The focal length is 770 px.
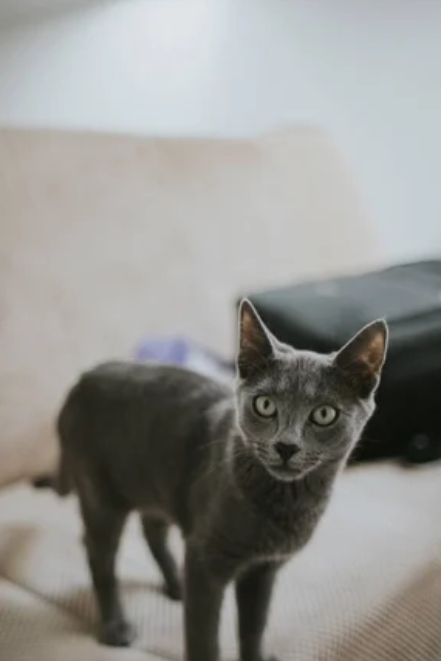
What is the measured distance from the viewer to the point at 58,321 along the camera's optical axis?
3.57ft

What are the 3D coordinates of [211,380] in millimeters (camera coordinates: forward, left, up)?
(775, 9, -50)

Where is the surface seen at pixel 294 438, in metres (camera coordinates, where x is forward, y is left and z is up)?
(0.53, -0.05, -0.08)

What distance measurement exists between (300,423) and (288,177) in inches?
40.7

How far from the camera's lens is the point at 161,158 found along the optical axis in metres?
1.32

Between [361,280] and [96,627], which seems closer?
[96,627]

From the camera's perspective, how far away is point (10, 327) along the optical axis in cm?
103

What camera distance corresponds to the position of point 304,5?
170cm

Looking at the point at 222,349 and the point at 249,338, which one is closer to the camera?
the point at 249,338

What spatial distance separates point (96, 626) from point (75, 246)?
1.86ft

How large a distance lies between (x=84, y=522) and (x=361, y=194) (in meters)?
1.09

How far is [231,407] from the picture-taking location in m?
0.68

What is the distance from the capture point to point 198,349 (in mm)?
1176

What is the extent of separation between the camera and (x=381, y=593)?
0.78m

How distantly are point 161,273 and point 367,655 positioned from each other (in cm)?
68

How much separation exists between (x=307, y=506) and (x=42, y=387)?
1.71 ft

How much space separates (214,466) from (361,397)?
0.18m

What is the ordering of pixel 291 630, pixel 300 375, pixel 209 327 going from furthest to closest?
1. pixel 209 327
2. pixel 291 630
3. pixel 300 375

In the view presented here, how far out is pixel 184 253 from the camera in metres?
1.26

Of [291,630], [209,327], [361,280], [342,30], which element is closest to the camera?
[291,630]

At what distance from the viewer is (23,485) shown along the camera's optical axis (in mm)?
1028

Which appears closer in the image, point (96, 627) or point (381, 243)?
point (96, 627)

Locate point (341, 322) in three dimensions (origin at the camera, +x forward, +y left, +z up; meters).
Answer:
(0.76, -0.12, 0.01)
